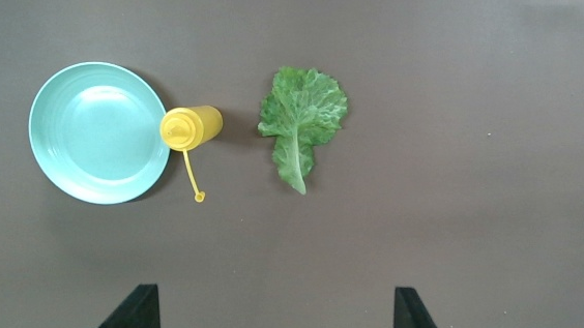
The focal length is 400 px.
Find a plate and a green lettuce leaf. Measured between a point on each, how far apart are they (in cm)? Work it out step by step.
Plate: at (98, 146), depth ≈ 57.5 cm
Green lettuce leaf: at (305, 107), depth ≈ 55.1 cm
Gap across the image ≈ 30.4 cm
Depth gap = 57.5 - 55.1 = 2.4 cm
Distance = sqrt(gap across the image^2 + depth gap^2) = sqrt(30.4^2 + 2.4^2) = 30.5 cm
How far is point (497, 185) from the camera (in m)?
0.587
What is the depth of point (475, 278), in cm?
61.0
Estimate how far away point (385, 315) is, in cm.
61.9
